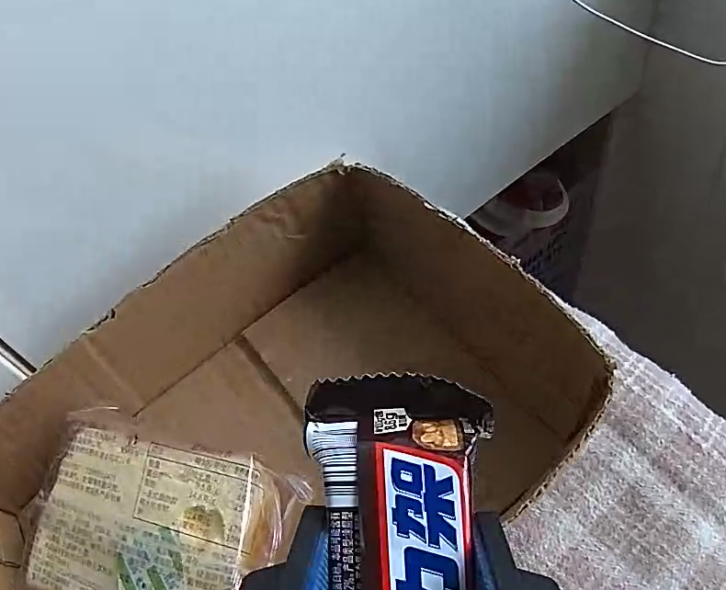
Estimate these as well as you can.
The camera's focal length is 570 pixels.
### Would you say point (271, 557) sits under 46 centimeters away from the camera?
yep

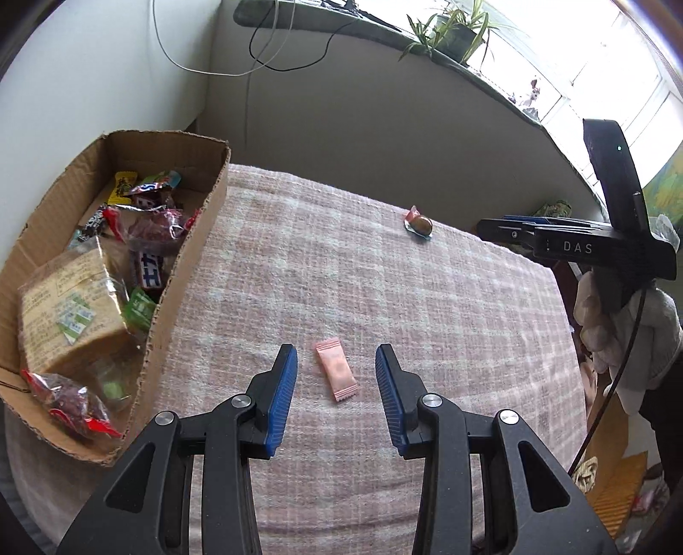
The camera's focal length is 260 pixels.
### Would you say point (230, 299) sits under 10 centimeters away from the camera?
nope

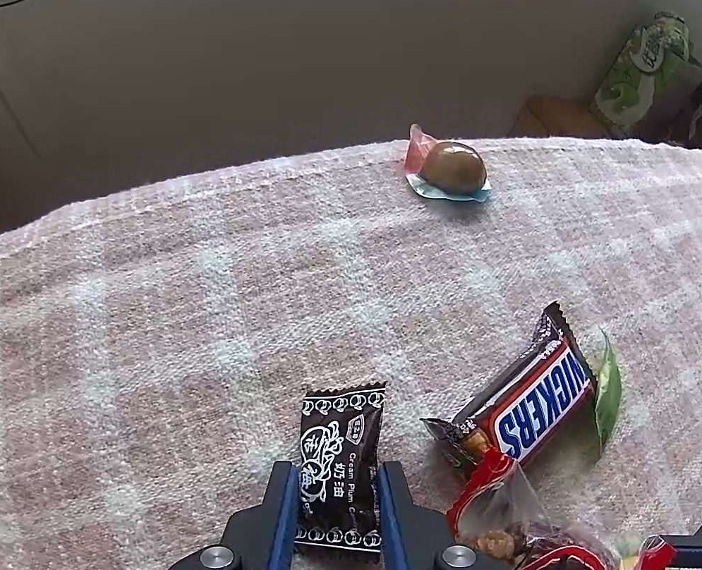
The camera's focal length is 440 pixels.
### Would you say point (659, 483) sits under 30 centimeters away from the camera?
yep

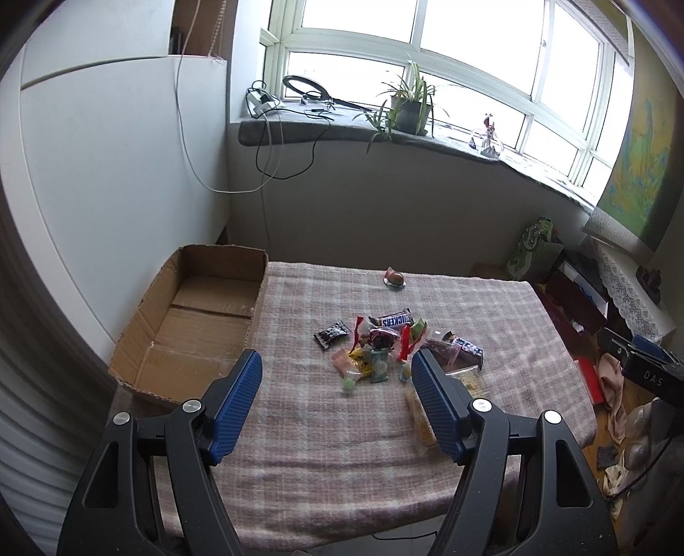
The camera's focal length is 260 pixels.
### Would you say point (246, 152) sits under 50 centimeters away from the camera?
nope

